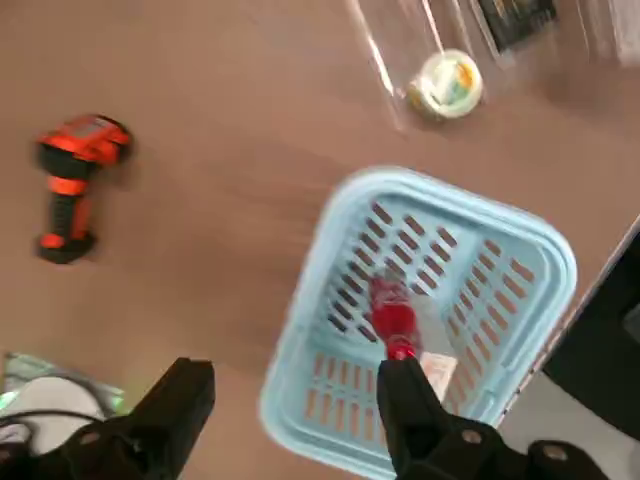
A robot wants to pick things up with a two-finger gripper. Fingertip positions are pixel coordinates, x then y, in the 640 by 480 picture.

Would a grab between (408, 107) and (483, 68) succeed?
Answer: Yes

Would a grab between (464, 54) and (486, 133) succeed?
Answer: No

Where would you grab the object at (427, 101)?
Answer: [[431, 47], [458, 126]]

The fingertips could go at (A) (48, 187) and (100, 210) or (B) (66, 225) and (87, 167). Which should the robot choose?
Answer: A

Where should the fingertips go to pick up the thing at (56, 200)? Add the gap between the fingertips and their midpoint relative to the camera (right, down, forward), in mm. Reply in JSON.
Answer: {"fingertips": [[46, 184], [102, 206]], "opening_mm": 76, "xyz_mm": [-322, -63, 497]}

